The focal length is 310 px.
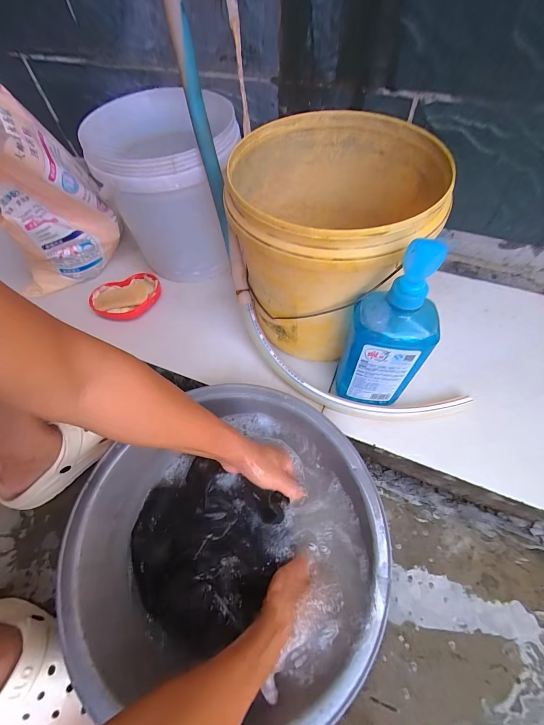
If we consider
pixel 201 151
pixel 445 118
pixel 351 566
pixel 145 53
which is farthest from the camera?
pixel 145 53

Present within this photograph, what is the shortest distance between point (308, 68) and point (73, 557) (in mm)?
746

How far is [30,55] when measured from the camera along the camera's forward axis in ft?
1.952

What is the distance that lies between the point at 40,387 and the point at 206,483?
0.255 m

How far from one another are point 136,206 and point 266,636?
58.5 centimetres

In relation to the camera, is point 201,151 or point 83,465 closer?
point 201,151

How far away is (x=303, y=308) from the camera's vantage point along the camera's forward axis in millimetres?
398

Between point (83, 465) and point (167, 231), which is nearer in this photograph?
point (83, 465)

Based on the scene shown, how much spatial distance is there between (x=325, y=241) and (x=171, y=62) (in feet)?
1.613

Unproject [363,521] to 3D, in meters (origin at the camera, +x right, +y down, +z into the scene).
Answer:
(0.107, 0.187, 0.359)

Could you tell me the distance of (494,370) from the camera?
0.488m

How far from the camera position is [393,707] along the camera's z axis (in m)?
0.342

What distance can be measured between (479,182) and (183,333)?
0.596 m

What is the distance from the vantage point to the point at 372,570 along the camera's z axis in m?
0.330

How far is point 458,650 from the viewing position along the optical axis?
14.35 inches

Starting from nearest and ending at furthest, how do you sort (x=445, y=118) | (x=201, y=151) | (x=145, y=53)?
(x=201, y=151), (x=445, y=118), (x=145, y=53)

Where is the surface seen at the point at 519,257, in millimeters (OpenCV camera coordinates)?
(449, -191, 556)

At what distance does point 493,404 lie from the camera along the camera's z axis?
46.9 centimetres

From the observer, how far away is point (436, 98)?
438mm

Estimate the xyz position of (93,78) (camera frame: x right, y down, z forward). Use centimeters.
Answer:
(-34.5, -55.0, 59.2)

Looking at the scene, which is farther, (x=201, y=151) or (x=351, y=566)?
(x=201, y=151)

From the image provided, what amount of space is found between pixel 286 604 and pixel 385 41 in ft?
2.267

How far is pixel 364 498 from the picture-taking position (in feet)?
1.199
